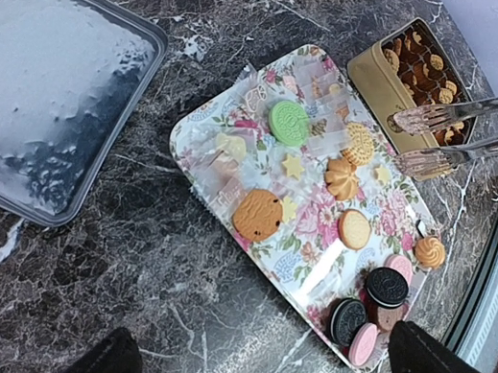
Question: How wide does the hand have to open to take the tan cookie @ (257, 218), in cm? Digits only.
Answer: 3.7

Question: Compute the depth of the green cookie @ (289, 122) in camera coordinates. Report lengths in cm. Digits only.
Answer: 29.8

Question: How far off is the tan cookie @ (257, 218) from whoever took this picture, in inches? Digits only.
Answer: 10.3

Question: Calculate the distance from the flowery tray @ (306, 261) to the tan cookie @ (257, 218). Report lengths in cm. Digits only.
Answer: 6.3

